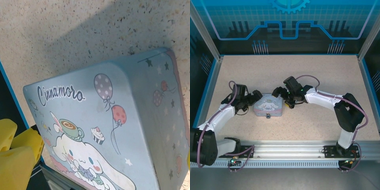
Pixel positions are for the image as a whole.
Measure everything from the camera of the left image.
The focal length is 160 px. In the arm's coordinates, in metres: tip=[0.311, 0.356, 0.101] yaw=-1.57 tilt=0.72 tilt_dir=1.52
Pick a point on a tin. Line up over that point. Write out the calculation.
Tin: pixel (111, 131)
Spot straight below the gripper: (120, 145)
Error right in the picture ≈ -0.007 m
Error up in the picture ≈ 0.008 m
Picture right, in the arm's axes = (cos(yaw), sin(yaw)) = (cos(-1.57), sin(-1.57)) = (0.001, -1.000)
Picture up, in the arm's axes = (-sin(yaw), cos(yaw)) = (1.000, 0.001)
Move = error right · picture right + error up · picture up = -0.007 · (0.001, -1.000) + 0.008 · (1.000, 0.001) = (0.008, 0.007) m
Goal = tip + move = (0.311, 0.356) + (0.008, 0.007) = (0.319, 0.363) m
Length of the move = √(0.008² + 0.007²) = 0.011 m
Lined up to begin with (within 0.02 m)? 0.011 < 0.02, so yes
